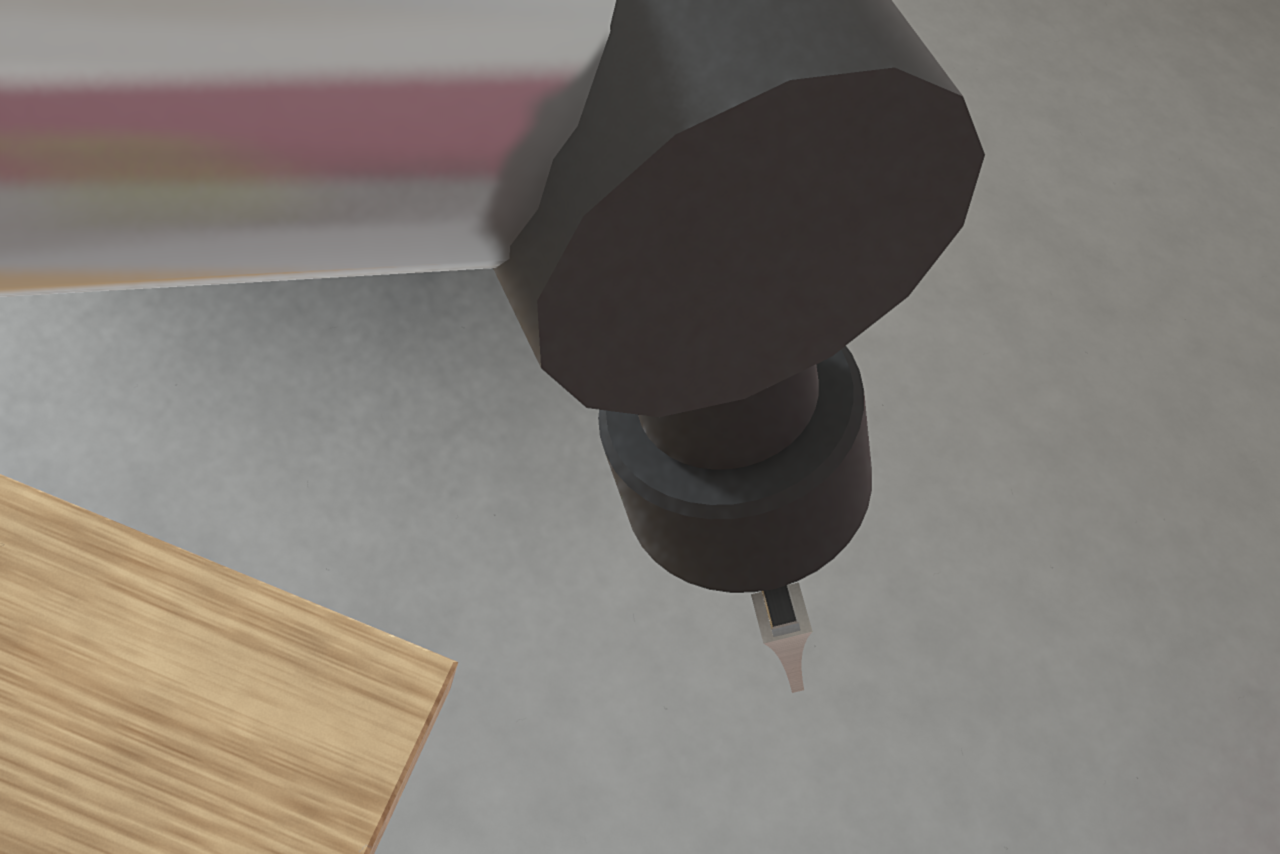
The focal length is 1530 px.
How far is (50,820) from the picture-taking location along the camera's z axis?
2.011 ft

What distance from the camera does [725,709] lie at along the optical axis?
5.288 feet

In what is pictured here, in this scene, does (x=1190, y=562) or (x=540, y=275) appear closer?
(x=540, y=275)

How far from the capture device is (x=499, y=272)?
0.322 m

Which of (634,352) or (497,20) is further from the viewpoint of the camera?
(634,352)

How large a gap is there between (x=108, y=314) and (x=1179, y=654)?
1.297 metres

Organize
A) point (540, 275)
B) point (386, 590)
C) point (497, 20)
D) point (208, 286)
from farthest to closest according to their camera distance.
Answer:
point (208, 286) → point (386, 590) → point (540, 275) → point (497, 20)

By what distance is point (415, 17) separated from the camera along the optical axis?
10.29 inches

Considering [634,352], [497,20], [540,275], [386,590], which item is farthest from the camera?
[386,590]

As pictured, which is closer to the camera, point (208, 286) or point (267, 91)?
point (267, 91)

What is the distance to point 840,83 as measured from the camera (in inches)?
10.99

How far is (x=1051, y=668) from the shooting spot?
1744 mm

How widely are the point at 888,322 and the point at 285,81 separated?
5.971 ft

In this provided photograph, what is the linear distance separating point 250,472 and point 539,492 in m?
0.316

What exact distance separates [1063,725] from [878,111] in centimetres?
152.3

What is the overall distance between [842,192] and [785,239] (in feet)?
0.049

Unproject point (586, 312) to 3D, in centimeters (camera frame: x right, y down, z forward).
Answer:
(-1.1, -2.3, 30.4)

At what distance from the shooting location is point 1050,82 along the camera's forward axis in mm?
2449

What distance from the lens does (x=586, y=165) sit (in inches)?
11.10

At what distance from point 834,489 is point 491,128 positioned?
0.191 metres

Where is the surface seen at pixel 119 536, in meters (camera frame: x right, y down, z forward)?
(-0.237, 0.050, 0.697)

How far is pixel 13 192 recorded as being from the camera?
0.758ft

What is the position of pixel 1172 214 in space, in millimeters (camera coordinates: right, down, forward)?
(803, -321, 2314)
